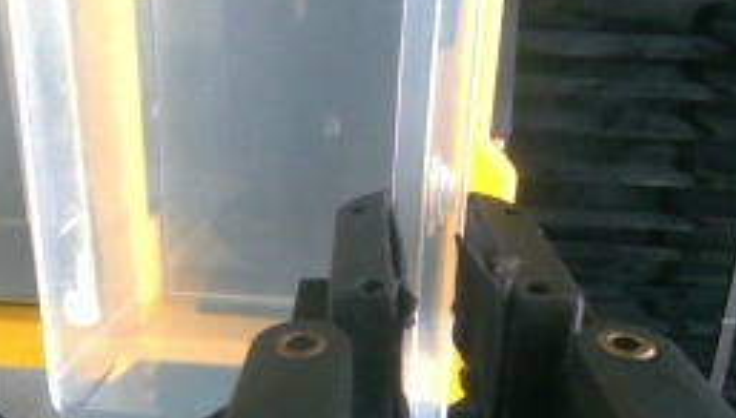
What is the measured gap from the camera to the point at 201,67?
0.167 meters

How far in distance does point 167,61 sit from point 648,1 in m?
2.031

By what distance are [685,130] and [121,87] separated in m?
2.118

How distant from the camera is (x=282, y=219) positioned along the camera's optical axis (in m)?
0.179

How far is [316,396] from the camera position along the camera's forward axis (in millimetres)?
62

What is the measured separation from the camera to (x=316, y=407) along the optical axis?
6.0cm

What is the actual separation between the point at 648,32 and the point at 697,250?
0.747 meters

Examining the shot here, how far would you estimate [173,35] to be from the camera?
165mm

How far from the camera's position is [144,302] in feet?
0.596

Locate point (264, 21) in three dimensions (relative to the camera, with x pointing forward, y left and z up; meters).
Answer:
(0.163, 0.027, 0.049)

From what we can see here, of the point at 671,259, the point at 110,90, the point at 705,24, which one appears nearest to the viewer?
the point at 110,90

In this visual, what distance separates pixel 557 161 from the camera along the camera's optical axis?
2009mm

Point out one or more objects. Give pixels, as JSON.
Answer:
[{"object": "clear plastic drawer", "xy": [233, 130]}]

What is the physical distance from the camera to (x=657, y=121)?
1978mm

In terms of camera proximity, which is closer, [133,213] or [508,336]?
[508,336]

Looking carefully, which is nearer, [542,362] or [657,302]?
[542,362]

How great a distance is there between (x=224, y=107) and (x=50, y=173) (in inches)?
1.86

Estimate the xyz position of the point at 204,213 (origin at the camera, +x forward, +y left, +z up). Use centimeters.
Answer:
(18.0, 4.7, -0.1)
